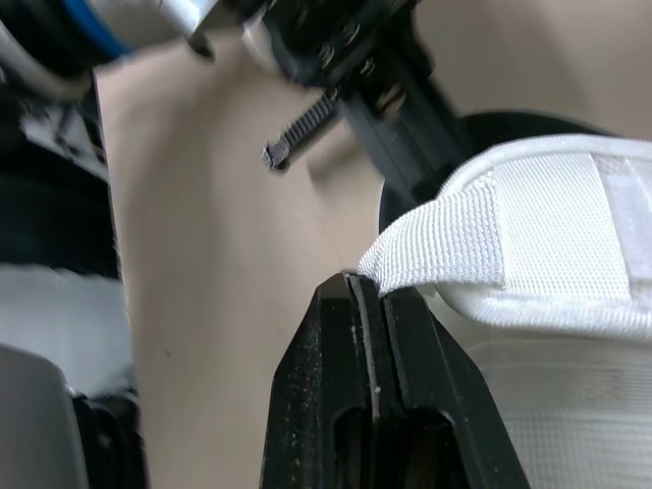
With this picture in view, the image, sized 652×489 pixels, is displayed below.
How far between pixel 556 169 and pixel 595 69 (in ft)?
0.361

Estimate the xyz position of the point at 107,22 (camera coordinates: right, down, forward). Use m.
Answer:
(-0.099, -0.100, 0.176)

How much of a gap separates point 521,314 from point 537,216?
21 mm

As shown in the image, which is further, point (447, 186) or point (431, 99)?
point (431, 99)

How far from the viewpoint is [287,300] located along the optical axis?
0.675ft

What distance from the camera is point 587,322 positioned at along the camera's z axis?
2.93 inches

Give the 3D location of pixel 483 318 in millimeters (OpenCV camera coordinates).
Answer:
(31, 15, 79)

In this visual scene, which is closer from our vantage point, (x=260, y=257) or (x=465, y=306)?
(x=465, y=306)

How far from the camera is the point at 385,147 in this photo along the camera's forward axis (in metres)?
0.132

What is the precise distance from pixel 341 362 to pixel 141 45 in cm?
19.9

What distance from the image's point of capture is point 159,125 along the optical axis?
11.34 inches

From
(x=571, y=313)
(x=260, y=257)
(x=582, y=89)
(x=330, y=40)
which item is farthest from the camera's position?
(x=260, y=257)

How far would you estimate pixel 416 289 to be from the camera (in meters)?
0.075

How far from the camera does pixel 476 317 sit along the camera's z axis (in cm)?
8.0

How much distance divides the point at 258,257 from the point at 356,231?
6.0 cm

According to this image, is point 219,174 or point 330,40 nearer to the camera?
point 330,40

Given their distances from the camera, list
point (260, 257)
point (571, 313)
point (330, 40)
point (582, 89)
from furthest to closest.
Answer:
point (260, 257) > point (582, 89) > point (330, 40) > point (571, 313)

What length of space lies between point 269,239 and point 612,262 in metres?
0.168

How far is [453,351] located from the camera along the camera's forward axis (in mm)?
65

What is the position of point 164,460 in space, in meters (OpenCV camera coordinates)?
(-0.092, 0.122, 0.222)

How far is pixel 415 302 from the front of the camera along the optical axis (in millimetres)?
72

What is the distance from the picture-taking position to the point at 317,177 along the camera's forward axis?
213 mm
